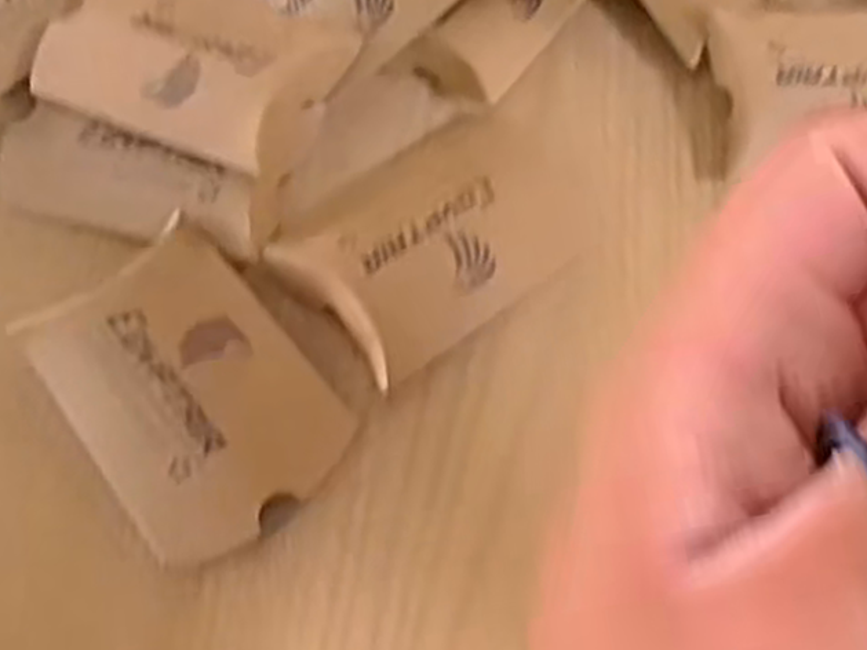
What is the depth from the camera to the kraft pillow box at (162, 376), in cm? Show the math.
Edge pixels: (99, 284), (261, 533)
Actual size across the line of sight ≈ 7.9 cm
Size in the image = √((261 - 99)² + (533 - 284)²) = 297 px
Focal length ≈ 1100 px
Depth = focal length · actual size / size in the image = 1100 · 7.9 / 297 = 29.3 cm
